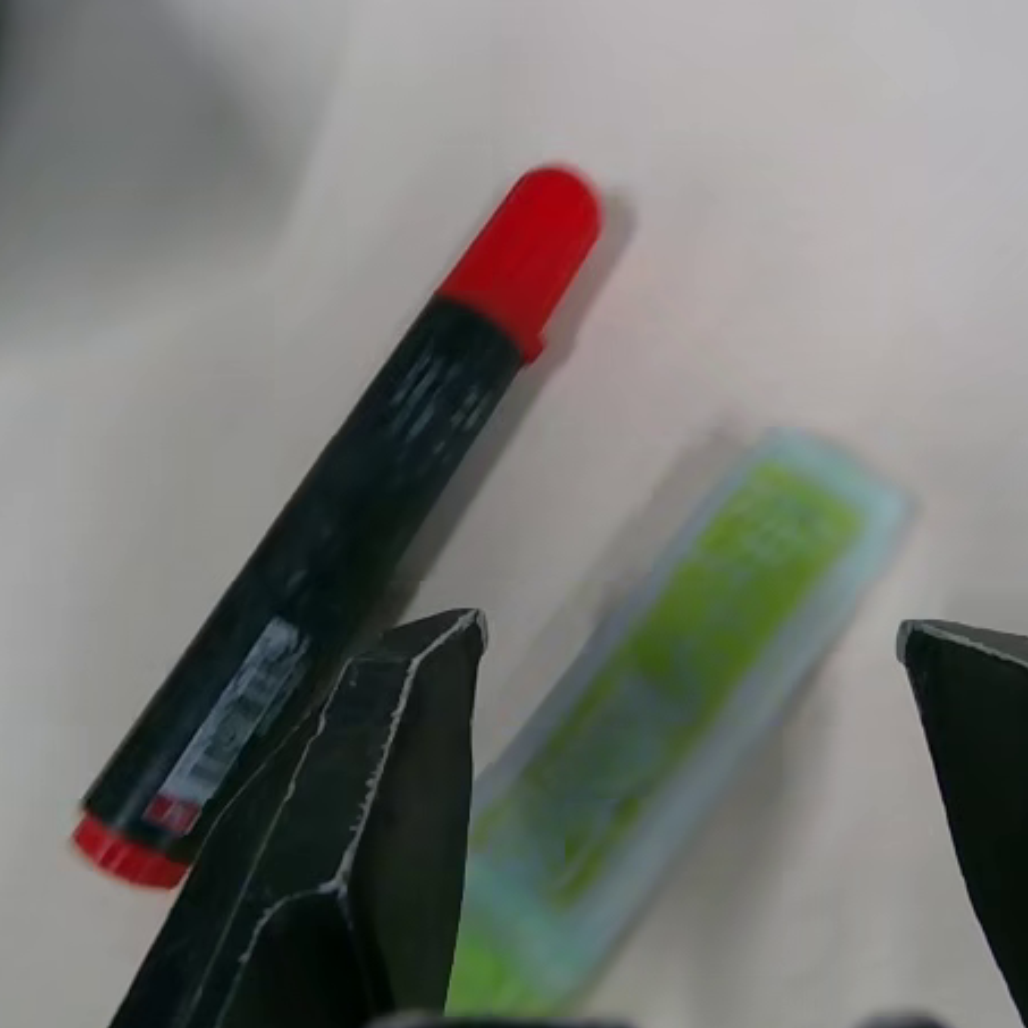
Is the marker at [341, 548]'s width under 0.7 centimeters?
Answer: nope
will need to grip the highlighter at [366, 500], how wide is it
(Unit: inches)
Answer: 0.7 inches
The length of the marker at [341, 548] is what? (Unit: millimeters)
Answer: 126 millimeters
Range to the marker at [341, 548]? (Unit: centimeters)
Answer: 13.1 centimeters
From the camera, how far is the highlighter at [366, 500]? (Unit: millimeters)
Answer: 132 millimeters
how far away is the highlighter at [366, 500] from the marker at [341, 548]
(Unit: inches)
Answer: 0.3 inches
